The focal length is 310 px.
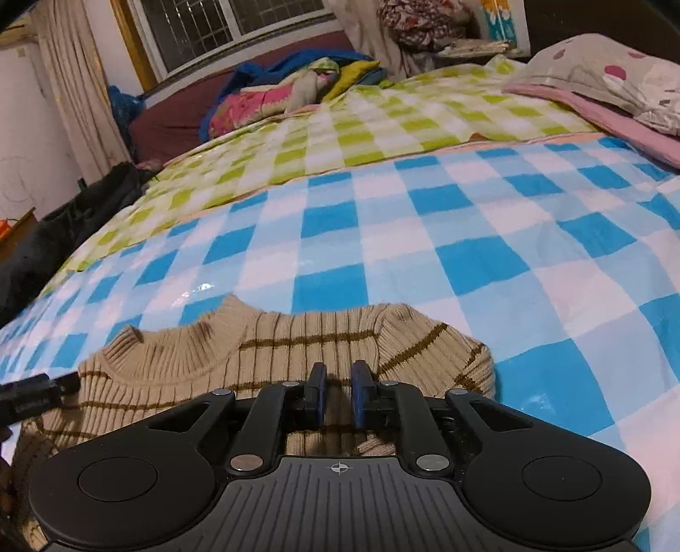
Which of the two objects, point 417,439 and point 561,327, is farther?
point 561,327

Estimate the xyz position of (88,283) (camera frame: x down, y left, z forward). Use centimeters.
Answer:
(-1.7, 41.5, 40.3)

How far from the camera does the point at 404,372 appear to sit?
0.443 feet

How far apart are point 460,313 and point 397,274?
6.0 cm

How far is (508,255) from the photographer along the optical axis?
0.677 ft

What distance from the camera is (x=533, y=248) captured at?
0.668 feet

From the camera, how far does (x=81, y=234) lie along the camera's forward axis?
2.174 feet

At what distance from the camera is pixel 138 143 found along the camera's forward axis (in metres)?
1.75

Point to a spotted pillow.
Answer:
(604, 77)

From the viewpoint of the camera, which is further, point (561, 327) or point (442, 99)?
point (442, 99)

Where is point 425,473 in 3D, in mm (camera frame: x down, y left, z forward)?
(35, -16, 53)

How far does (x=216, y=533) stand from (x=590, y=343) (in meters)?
0.18

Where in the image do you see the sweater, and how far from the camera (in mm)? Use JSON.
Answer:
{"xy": [179, 374], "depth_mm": 193}

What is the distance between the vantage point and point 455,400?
0.08 meters

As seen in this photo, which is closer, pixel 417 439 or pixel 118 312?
pixel 417 439

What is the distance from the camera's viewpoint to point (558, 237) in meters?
0.20

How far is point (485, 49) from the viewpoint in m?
0.91

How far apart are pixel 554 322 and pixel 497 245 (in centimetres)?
8.6

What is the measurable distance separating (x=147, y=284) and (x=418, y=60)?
1.84 m
